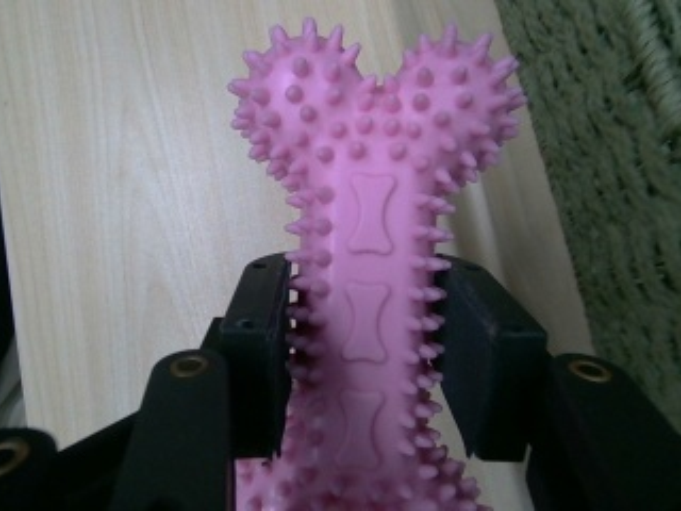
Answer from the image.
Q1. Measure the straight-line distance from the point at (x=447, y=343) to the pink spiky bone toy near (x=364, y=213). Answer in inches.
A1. 1.2

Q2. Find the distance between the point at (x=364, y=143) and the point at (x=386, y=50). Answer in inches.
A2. 6.0

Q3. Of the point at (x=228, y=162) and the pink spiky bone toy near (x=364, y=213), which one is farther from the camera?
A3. point at (x=228, y=162)

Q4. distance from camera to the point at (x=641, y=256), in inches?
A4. 5.7

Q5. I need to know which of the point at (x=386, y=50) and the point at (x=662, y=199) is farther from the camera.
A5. point at (x=386, y=50)

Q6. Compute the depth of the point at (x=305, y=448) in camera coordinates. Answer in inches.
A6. 3.0

